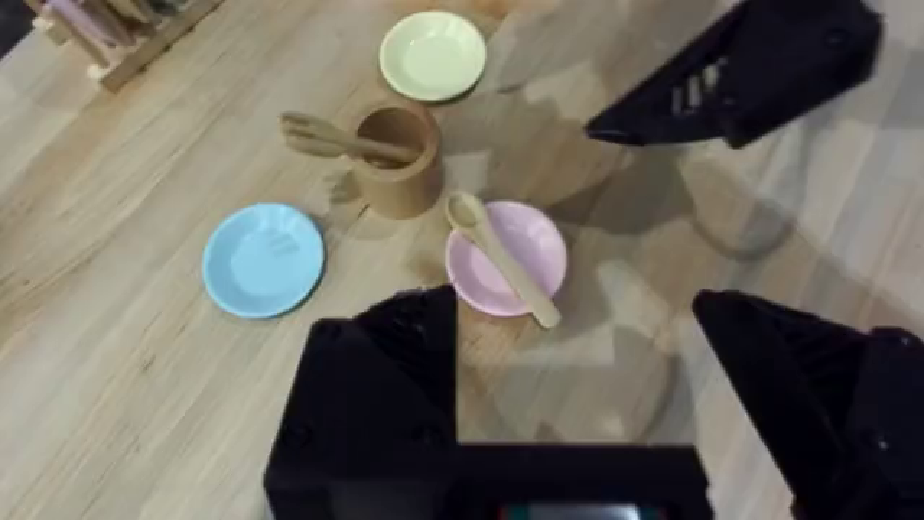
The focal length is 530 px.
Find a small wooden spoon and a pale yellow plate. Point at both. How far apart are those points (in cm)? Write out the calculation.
Small wooden spoon: at (501, 257), depth ≈ 34.1 cm
Pale yellow plate: at (435, 57), depth ≈ 40.1 cm
Difference in the image plane ≈ 16.1 cm
Depth difference = 40.1 − 34.1 = 6.0 cm
Distance = √(difference in the image plane² + depth difference²) = √(16.1² + 6.0²) = 17.2 cm
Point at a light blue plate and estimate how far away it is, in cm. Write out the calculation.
Pixel: (263, 257)
Opposite edges: (202, 260), (324, 260)
Size in the image = 324 − 202 = 122 px
Real size ≈ 8.0 cm
Depth = focal length × real size / size in the image = 530 × 8.0 / 122 = 34.8 cm
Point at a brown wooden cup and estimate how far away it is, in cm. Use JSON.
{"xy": [397, 162], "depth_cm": 34.6}
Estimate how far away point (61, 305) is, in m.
0.35
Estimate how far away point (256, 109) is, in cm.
39.4
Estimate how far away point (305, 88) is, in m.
0.40
